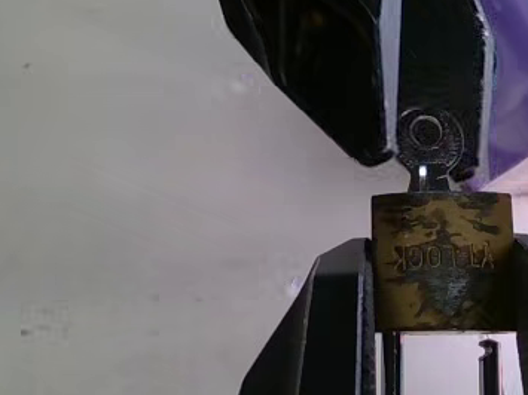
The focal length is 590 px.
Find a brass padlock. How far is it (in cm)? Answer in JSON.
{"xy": [440, 242], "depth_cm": 9.4}
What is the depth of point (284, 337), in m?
0.071
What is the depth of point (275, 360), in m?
0.068
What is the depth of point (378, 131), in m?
0.095
